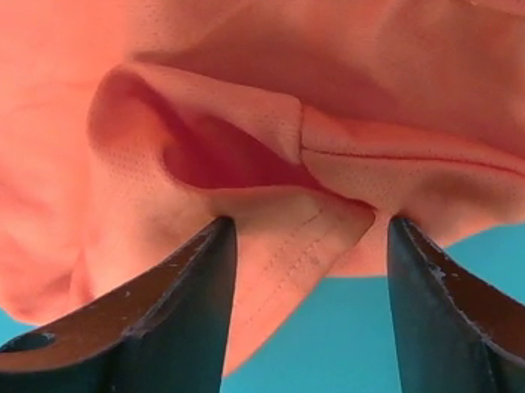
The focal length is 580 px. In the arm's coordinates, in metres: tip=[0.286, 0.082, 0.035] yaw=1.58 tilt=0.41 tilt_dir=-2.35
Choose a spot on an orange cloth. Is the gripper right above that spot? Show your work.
Orange cloth: pixel (302, 12)
Going straight down, the gripper lands at: (308, 230)
Error right in the image: about -0.007 m
Error up in the image: about 0.051 m
Image right, in the arm's axes = (cos(yaw), sin(yaw)) = (cos(1.58), sin(1.58)) = (-0.009, 1.000)
Image up, in the arm's axes = (-sin(yaw), cos(yaw)) = (-1.000, -0.009)
Move = error right * image right + error up * image up = -0.007 * (-0.009, 1.000) + 0.051 * (-1.000, -0.009) = (-0.051, -0.007) m
Target = tip + move = (0.286, 0.082) + (-0.051, -0.007) = (0.235, 0.075) m
Distance to move = sqrt((-0.051)^2 + (-0.007)^2) = 0.051 m
Lined up (within 0.02 m)? 0.051 >= 0.02, so no
